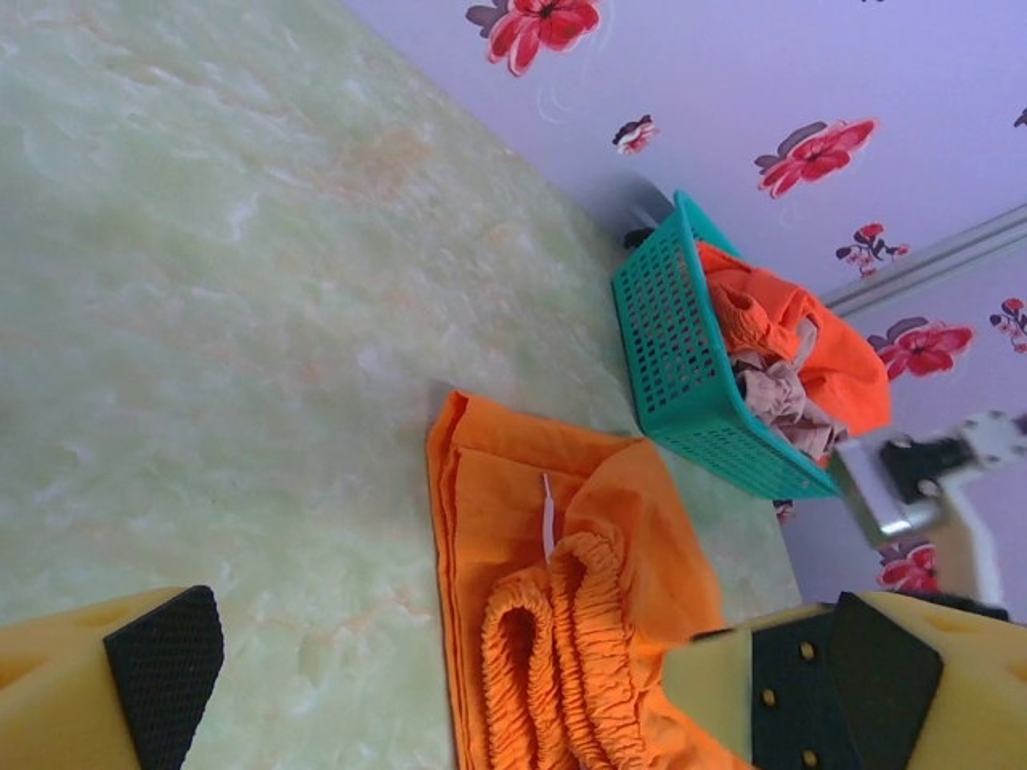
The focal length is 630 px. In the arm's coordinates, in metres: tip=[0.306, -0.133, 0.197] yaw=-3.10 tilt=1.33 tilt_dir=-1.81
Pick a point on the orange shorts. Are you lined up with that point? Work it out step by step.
Orange shorts: at (546, 579)
Where the gripper would land if lowered vertically: (69, 732)
Error right in the image ≈ 0.183 m
Error up in the image ≈ 0.096 m
Image right, in the arm's axes = (cos(yaw), sin(yaw)) = (cos(-3.10), sin(-3.10)) = (-0.999, -0.042)
Image up, in the arm's axes = (-sin(yaw), cos(yaw)) = (0.042, -0.999)
Move = error right × image right + error up × image up = 0.183 × (-0.999, -0.042) + 0.096 × (0.042, -0.999) = (-0.179, -0.104) m
New position = tip + move = (0.306, -0.133) + (-0.179, -0.104) = (0.127, -0.237) m
Length of the move = √((-0.179)² + (-0.104)²) = 0.207 m
Lined up (within 0.02 m)? 0.207 ≥ 0.02, so no
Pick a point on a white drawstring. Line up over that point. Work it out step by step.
White drawstring: at (549, 502)
Where the gripper would land if lowered vertically: (69, 732)
Error right in the image ≈ 0.202 m
Error up in the image ≈ 0.155 m
Image right, in the arm's axes = (cos(yaw), sin(yaw)) = (cos(-3.10), sin(-3.10)) = (-0.999, -0.042)
Image up, in the arm's axes = (-sin(yaw), cos(yaw)) = (0.042, -0.999)
Move = error right × image right + error up × image up = 0.202 × (-0.999, -0.042) + 0.155 × (0.042, -0.999) = (-0.195, -0.163) m
New position = tip + move = (0.306, -0.133) + (-0.195, -0.163) = (0.111, -0.296) m
Length of the move = √((-0.195)² + (-0.163)²) = 0.254 m
Lined up before the move (within 0.02 m)? 0.254 ≥ 0.02, so no
